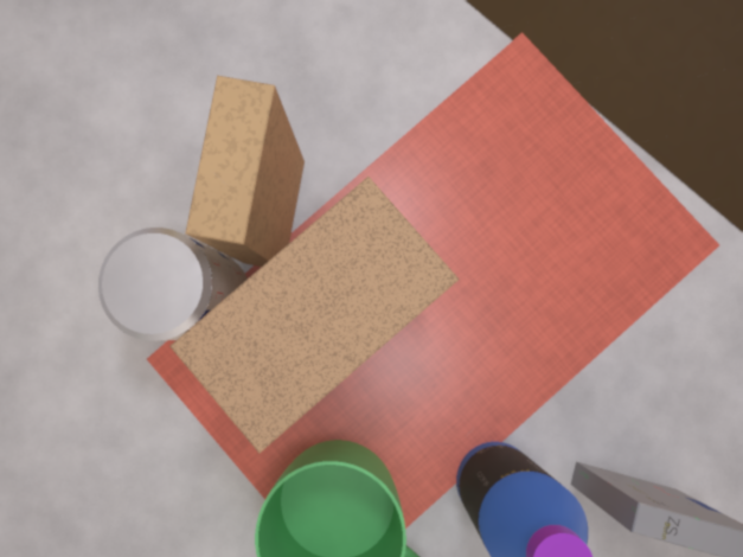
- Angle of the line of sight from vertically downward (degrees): 5
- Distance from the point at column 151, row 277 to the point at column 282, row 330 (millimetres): 116
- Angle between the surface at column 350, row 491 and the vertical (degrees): 90
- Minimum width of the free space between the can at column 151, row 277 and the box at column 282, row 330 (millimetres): 15
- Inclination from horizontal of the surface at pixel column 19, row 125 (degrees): 0
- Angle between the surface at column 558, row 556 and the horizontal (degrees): 0
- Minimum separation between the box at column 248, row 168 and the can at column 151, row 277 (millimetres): 3
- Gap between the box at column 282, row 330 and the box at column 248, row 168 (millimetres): 23
